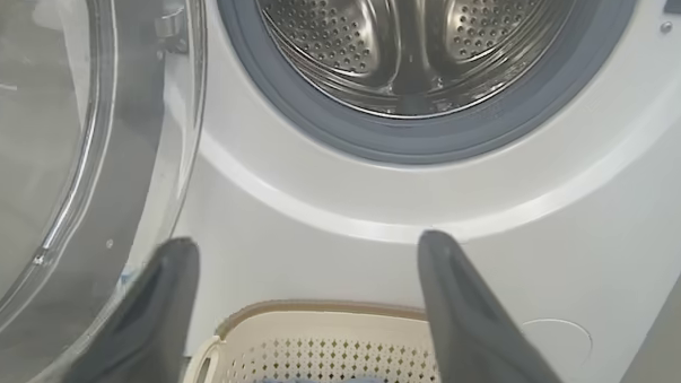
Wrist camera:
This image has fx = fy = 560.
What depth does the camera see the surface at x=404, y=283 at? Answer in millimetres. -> 572 millimetres.
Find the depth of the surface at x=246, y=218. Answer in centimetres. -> 53.0 centimetres.
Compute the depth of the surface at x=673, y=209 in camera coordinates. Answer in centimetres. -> 51.3 centimetres from the camera.
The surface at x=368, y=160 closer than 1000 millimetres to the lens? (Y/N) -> Y
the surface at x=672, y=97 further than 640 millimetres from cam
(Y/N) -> N
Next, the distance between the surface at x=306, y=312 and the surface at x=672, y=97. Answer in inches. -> The distance is about 15.1 inches.
